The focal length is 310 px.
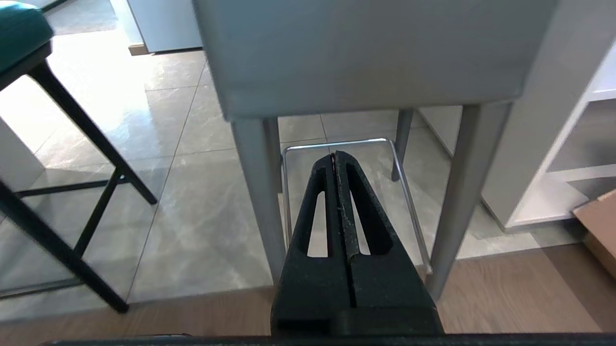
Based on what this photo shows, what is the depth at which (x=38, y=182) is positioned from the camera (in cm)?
112.5

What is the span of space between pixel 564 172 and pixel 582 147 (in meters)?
0.15

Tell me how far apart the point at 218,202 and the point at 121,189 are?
14.71 inches

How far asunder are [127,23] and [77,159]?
111.3 cm

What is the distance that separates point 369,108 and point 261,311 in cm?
56.8

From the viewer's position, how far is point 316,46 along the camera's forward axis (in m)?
0.33

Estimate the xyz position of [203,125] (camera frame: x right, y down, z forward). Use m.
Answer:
(-0.456, -0.214, 1.346)

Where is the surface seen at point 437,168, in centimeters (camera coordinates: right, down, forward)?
(43.2, -1.9, 103.8)

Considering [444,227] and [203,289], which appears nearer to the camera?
[444,227]

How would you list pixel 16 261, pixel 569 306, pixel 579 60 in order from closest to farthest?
1. pixel 579 60
2. pixel 569 306
3. pixel 16 261

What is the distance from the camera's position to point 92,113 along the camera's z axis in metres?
1.49

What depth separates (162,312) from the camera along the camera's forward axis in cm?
74.7

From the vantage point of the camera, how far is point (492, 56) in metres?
0.34

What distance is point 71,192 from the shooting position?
3.540ft

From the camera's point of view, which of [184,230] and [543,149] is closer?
[543,149]

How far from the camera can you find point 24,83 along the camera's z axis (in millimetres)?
1788

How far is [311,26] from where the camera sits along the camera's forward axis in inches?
12.41

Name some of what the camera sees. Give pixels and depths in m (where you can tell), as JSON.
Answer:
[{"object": "chrome footrest", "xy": [340, 143]}, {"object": "wooden floor strip", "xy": [505, 288], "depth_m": 0.732}]
